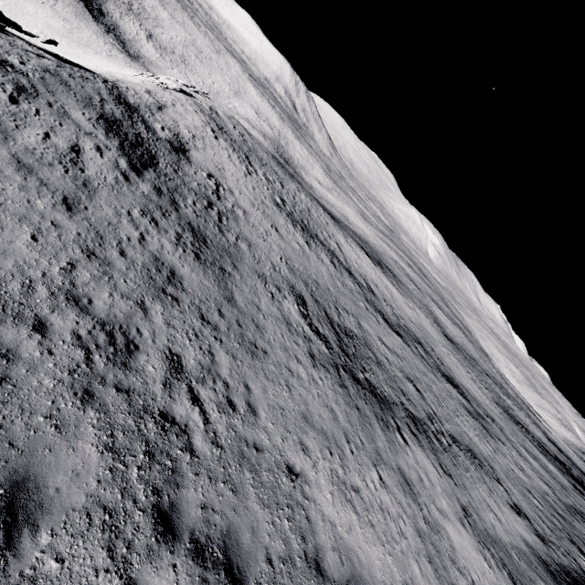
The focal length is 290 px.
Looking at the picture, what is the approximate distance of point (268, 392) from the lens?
1050cm

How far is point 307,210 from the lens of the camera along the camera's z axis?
120 ft

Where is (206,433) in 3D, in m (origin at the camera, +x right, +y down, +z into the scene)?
(-2.30, 3.75, 7.78)

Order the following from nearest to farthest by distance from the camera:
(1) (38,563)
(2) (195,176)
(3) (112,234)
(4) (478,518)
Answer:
(1) (38,563) → (3) (112,234) → (4) (478,518) → (2) (195,176)

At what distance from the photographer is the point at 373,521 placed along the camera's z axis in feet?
31.6

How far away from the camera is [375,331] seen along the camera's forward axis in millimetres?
24297

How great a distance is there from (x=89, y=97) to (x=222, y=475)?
19.9m

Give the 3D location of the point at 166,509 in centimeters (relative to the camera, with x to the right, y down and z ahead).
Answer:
(-258, 445, 600)

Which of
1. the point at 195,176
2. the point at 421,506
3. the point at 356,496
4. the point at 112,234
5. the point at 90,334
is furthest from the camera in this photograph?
the point at 195,176

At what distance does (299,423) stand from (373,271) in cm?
3447

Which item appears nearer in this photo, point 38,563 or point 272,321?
point 38,563

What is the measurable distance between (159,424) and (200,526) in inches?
92.7

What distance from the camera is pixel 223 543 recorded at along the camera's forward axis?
20.5ft

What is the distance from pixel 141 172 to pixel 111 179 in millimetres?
2379

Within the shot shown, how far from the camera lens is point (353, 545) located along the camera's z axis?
8.52 meters

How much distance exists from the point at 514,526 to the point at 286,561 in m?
17.2

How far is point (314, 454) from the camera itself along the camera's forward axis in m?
9.89

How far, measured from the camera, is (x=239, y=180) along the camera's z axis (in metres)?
25.1

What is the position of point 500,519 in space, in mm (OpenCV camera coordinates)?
(11347, 12395, 15961)

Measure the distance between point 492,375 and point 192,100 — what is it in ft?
234

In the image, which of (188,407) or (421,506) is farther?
(421,506)

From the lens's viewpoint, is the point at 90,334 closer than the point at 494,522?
Yes

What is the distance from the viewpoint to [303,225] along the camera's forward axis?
1215 inches
